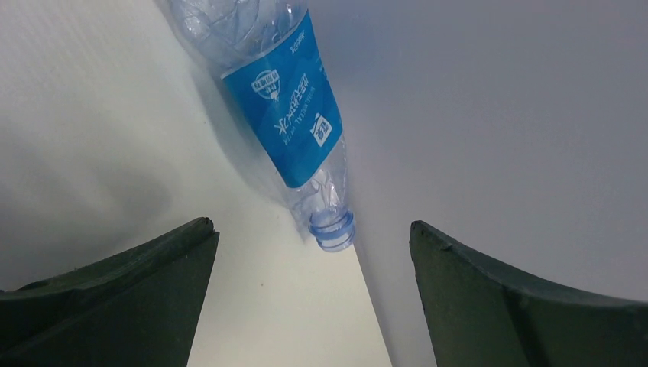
Checking the blue label near 286,115 against pixel 199,341, the farther from the camera turns out to be pixel 199,341.
The offset in depth of pixel 347,125 relative to pixel 223,251 is 57 millimeters.
The depth of pixel 18,135 is 104 millimeters.
From where the picture was taken, pixel 426,94 is about 197 millimeters away.
The distance between the lens and pixel 300,99 is 159 millimeters.
